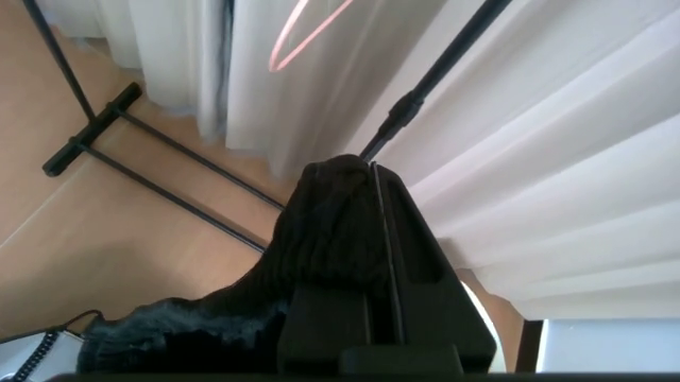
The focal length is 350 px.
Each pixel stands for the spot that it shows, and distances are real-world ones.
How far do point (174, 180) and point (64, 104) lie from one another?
0.408 m

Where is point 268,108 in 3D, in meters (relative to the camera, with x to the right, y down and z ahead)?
(-0.216, -0.248, 1.021)

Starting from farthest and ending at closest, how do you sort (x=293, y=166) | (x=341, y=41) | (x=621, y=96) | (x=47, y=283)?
(x=293, y=166) > (x=47, y=283) > (x=341, y=41) > (x=621, y=96)

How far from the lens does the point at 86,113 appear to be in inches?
38.86

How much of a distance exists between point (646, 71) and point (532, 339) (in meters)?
1.052

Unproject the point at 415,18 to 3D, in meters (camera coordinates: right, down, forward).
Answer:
(0.130, -0.300, 0.589)

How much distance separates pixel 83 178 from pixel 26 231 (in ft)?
0.647

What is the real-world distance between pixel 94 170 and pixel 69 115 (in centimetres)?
19.7

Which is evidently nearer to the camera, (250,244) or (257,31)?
(257,31)

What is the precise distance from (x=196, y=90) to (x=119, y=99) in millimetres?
266

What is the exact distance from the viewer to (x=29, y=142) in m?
0.979

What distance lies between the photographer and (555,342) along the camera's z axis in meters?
1.089

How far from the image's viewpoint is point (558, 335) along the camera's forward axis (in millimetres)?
1096

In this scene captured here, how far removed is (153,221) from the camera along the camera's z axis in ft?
3.353

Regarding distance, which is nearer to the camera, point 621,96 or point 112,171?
point 621,96

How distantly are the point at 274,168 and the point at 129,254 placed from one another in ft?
1.728

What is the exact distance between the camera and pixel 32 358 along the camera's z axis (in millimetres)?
651

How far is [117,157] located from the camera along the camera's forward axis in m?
1.050

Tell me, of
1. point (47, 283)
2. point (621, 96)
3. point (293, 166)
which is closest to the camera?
point (621, 96)

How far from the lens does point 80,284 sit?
921 millimetres

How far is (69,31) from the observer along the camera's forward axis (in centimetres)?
104.3

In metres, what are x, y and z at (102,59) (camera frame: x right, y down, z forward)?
(-0.791, -0.438, 1.114)
